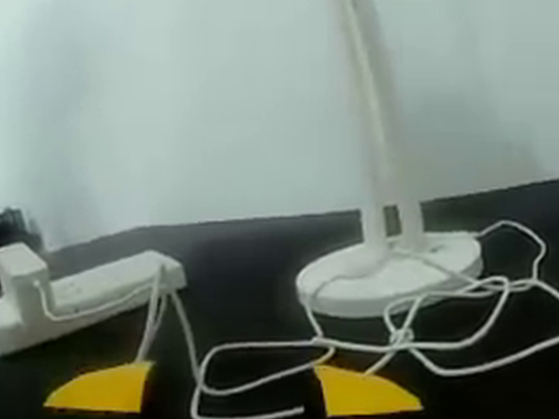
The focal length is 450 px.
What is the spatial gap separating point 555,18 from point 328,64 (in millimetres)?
356

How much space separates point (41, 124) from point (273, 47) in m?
0.98

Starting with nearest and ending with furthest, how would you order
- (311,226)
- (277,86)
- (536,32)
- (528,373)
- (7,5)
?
(528,373) < (536,32) < (311,226) < (277,86) < (7,5)

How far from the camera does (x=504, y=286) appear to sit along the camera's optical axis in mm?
249

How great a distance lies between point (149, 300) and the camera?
1.312 ft

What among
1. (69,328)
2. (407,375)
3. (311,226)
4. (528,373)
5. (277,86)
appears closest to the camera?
(528,373)

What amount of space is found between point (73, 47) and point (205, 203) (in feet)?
2.11

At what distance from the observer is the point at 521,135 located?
52.7 centimetres

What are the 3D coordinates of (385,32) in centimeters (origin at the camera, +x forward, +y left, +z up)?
(60.3, -15.9, 25.1)

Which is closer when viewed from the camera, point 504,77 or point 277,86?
point 504,77

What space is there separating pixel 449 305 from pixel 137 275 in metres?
0.28

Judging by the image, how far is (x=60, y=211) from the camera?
4.443ft

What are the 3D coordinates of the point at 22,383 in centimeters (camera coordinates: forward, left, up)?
(25.1, 16.8, -12.3)

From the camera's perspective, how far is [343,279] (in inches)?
12.68

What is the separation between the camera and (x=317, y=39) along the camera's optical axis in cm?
67.2

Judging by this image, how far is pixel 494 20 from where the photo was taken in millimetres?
505

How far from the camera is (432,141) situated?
606 mm

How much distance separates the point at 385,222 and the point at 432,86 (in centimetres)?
30.9

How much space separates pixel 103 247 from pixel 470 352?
2.460ft

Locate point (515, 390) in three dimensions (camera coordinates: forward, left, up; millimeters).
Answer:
(161, -101, -78)

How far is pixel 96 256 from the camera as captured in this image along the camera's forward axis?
2.384ft

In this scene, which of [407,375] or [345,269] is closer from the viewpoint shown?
[407,375]

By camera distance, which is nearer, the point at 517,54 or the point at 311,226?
the point at 517,54
